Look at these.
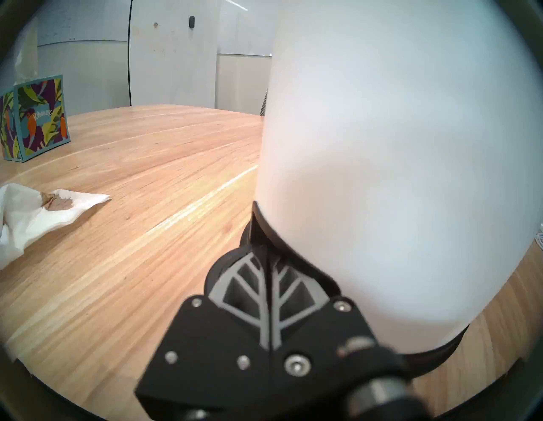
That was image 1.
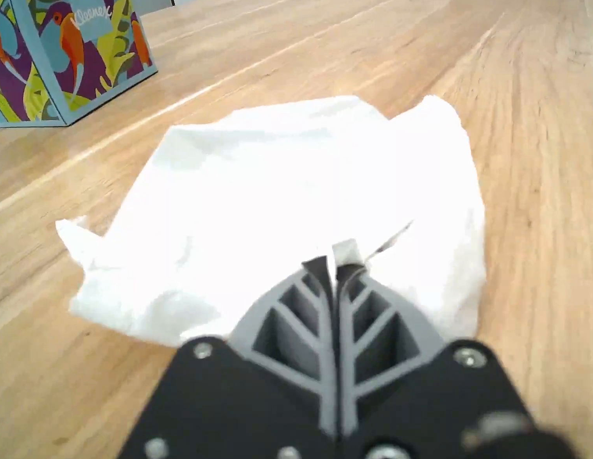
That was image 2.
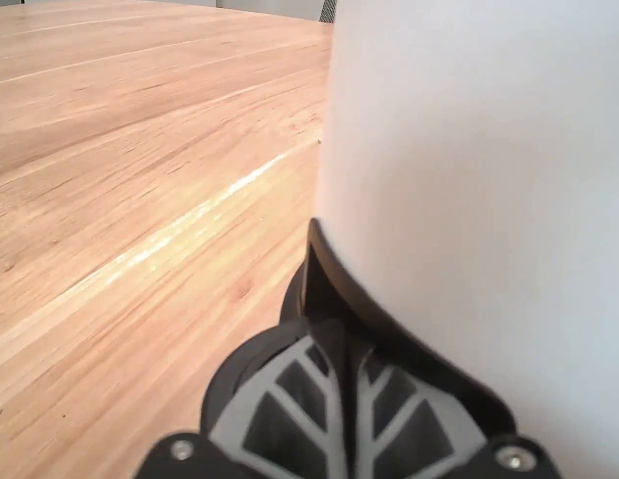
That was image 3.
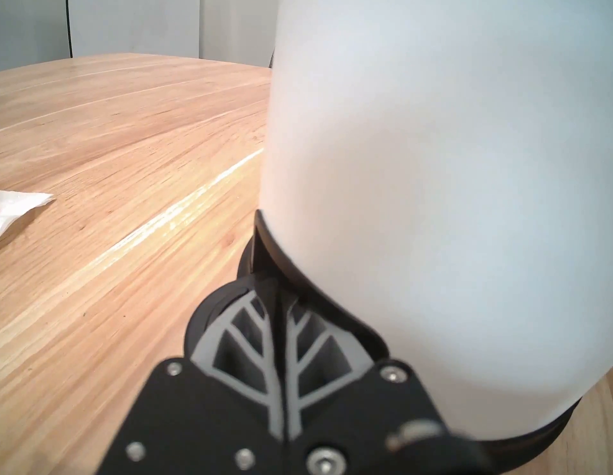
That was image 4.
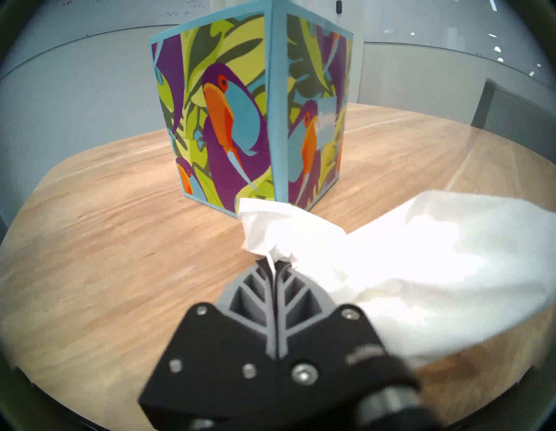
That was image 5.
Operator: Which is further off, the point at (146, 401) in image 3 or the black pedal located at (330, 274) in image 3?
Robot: The farther one is the point at (146, 401) in image 3.
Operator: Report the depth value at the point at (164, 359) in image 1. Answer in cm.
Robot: The point at (164, 359) in image 1 sits about 4.9 cm away.
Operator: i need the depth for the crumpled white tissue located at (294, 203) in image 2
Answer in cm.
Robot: Around 15.0 cm.
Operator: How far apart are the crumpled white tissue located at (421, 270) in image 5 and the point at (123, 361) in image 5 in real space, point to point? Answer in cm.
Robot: approx 15.5 cm
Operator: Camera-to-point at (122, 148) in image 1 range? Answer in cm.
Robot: The camera is 31.7 cm from the point at (122, 148) in image 1.
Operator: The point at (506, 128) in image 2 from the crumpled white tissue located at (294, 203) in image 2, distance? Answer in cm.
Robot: Around 12.0 cm, point to point.
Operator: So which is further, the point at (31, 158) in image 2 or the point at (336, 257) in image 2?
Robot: The point at (31, 158) in image 2 is further.
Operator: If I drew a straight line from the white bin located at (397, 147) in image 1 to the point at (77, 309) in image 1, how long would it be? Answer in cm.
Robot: I get 16.4 cm.
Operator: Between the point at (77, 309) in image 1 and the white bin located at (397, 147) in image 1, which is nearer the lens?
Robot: That would be the white bin located at (397, 147) in image 1.
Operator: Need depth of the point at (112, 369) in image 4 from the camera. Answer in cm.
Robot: Close to 10.4 cm.
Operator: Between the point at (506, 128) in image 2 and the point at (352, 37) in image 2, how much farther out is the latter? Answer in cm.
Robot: About 17.3 cm.
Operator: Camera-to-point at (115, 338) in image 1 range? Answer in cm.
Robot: 8.4 cm.
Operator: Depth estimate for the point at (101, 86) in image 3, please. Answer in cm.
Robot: The point at (101, 86) in image 3 sits about 37.1 cm away.
